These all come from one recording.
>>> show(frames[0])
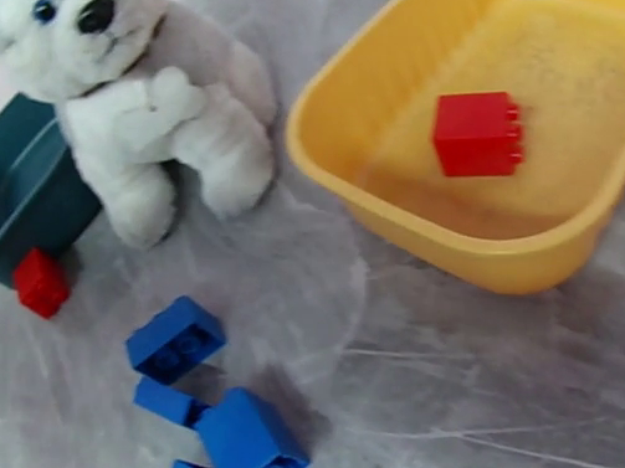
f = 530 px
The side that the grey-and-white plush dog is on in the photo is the left.
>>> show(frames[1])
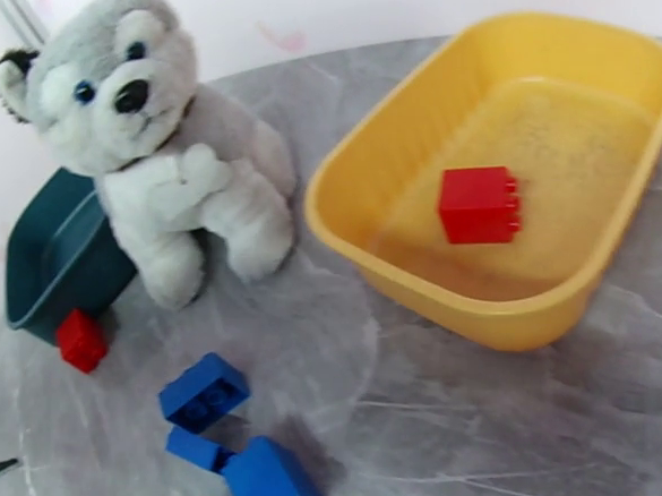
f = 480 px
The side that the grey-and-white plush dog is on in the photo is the left.
